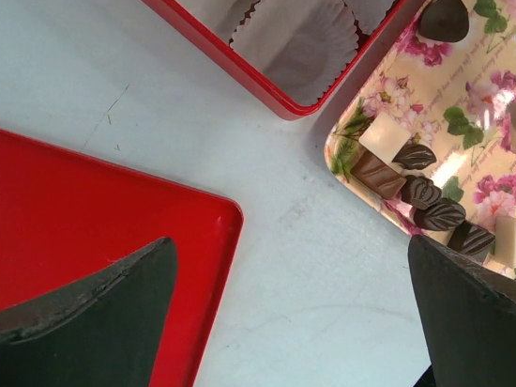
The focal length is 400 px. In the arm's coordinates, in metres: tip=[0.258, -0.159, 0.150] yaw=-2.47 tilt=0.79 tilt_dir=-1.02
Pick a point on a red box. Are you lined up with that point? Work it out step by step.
Red box: at (292, 111)
Going straight down, the gripper lands at: (268, 199)
Gap right in the picture ≈ 0.011 m
Gap up in the picture ≈ 0.057 m
Picture right, in the arm's axes = (cos(yaw), sin(yaw)) = (cos(-2.47), sin(-2.47)) = (-0.783, -0.622)
Picture up, in the arm's axes = (-sin(yaw), cos(yaw)) = (0.622, -0.783)
Move = gap right × picture right + gap up × picture up = 0.011 × (-0.783, -0.622) + 0.057 × (0.622, -0.783) = (0.027, -0.051) m
Target = tip + move = (0.258, -0.159) + (0.027, -0.051) = (0.285, -0.210) m
Distance to move = √(0.027² + (-0.051)²) = 0.058 m
Lined up (within 0.02 m)? 0.058 ≥ 0.02, so no
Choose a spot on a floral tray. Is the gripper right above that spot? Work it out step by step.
Floral tray: at (438, 85)
Going straight down, the gripper lands at: (268, 199)
Gap right in the picture ≈ 0.125 m
Gap up in the picture ≈ 0.082 m
Picture right, in the arm's axes = (cos(yaw), sin(yaw)) = (cos(-2.47), sin(-2.47)) = (-0.783, -0.622)
Picture up, in the arm's axes = (-sin(yaw), cos(yaw)) = (0.622, -0.783)
Move = gap right × picture right + gap up × picture up = 0.125 × (-0.783, -0.622) + 0.082 × (0.622, -0.783) = (-0.047, -0.142) m
Target = tip + move = (0.258, -0.159) + (-0.047, -0.142) = (0.211, -0.301) m
Distance to move = √((-0.047)² + (-0.142)²) = 0.150 m
Lined up (within 0.02 m)? 0.150 ≥ 0.02, so no
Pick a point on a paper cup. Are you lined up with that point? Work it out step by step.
Paper cup: at (295, 38)
Going straight down, the gripper lands at: (268, 199)
Gap right in the picture ≈ 0.019 m
Gap up in the picture ≈ 0.111 m
Picture right, in the arm's axes = (cos(yaw), sin(yaw)) = (cos(-2.47), sin(-2.47)) = (-0.783, -0.622)
Picture up, in the arm's axes = (-sin(yaw), cos(yaw)) = (0.622, -0.783)
Move = gap right × picture right + gap up × picture up = 0.019 × (-0.783, -0.622) + 0.111 × (0.622, -0.783) = (0.054, -0.099) m
Target = tip + move = (0.258, -0.159) + (0.054, -0.099) = (0.312, -0.258) m
Distance to move = √(0.054² + (-0.099)²) = 0.113 m
Lined up (within 0.02 m)? 0.113 ≥ 0.02, so no
